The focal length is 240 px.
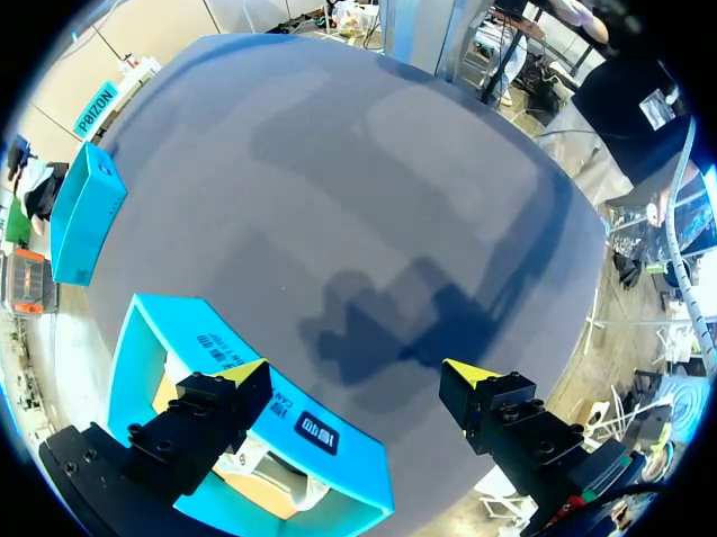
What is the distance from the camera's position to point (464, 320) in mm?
312

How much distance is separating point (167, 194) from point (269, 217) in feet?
0.877

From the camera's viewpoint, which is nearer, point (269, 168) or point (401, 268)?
point (401, 268)

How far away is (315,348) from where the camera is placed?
0.309 metres

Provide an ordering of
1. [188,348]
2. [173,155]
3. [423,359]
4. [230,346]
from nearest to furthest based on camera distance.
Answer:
[188,348]
[230,346]
[423,359]
[173,155]

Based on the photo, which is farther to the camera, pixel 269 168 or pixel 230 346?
pixel 269 168

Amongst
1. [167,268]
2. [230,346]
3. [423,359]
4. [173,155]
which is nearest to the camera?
[230,346]

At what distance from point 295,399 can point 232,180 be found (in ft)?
1.174

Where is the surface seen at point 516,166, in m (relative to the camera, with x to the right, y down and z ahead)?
(0.299, -0.196, 0.349)

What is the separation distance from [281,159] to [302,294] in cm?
22.6

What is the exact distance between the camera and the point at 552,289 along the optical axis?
315 millimetres

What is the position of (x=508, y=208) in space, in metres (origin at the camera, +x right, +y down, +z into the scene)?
(0.252, -0.102, 0.336)

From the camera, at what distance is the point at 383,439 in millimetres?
285

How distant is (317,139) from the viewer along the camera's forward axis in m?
0.358

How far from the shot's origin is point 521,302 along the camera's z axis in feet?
1.028

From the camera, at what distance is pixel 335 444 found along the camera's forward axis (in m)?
0.223

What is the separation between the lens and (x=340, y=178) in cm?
34.5

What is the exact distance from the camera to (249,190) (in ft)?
1.134

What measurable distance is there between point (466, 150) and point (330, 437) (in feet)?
1.586

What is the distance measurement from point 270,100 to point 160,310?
435 millimetres

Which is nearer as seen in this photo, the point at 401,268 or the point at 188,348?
the point at 188,348

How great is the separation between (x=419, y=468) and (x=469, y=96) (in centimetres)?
72.3

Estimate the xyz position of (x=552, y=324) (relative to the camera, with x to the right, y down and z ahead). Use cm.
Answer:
(33.9, 9.6, 30.6)
